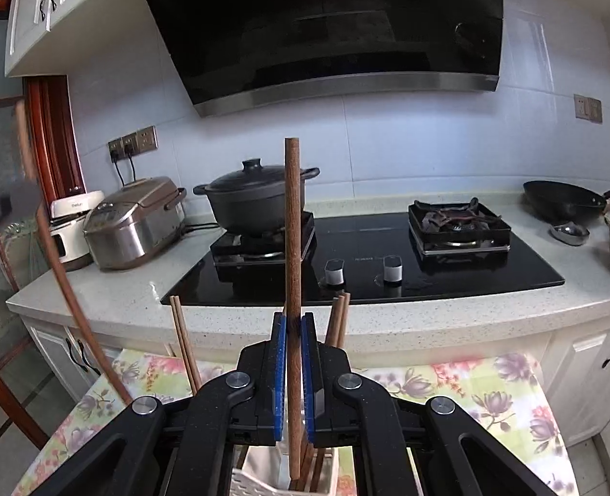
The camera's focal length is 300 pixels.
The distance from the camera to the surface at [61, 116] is 0.899 m.
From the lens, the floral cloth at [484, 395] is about 0.348 m away.
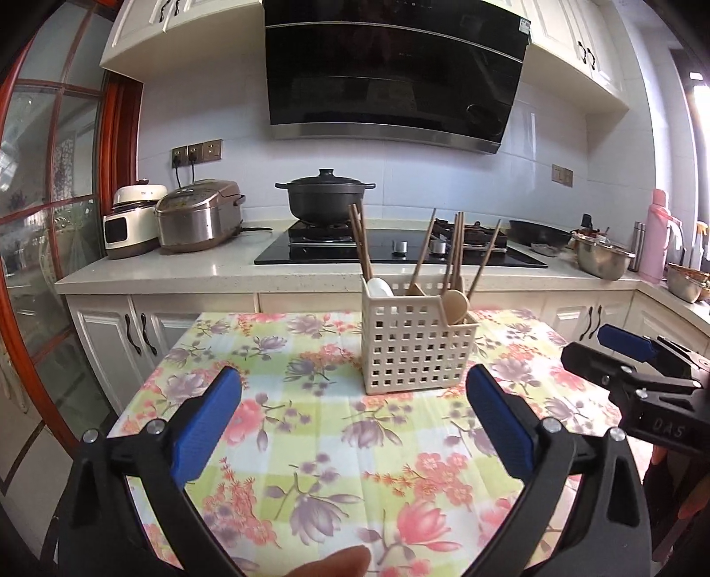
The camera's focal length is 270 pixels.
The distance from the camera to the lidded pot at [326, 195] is 0.693 m.
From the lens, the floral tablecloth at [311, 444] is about 0.274 m away.
